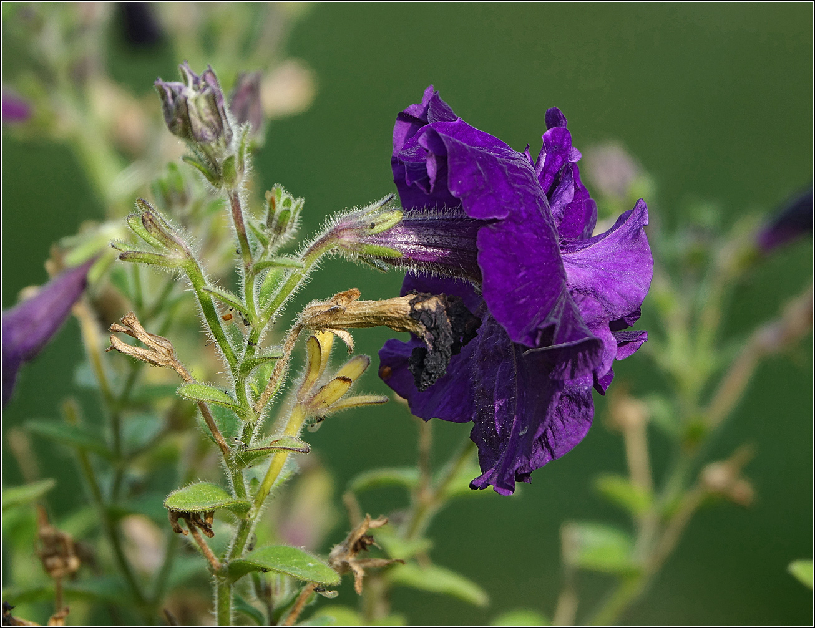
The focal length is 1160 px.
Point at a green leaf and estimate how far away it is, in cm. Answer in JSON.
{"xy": [284, 564], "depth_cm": 18.0}
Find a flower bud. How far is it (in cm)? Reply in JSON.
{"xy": [196, 108], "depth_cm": 18.5}
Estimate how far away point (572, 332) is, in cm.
17.8
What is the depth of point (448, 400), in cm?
20.3
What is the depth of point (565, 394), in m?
0.191
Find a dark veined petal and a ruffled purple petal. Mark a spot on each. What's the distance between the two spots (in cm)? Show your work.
Dark veined petal: pixel (417, 156), depth ~ 19.6 cm
Ruffled purple petal: pixel (515, 244), depth ~ 18.2 cm
Gap across the image ~ 2.2 cm
Depth gap = 19.6 - 18.2 = 1.4 cm
Distance = sqrt(gap across the image**2 + depth gap**2) = sqrt(2.2**2 + 1.4**2) = 2.6 cm
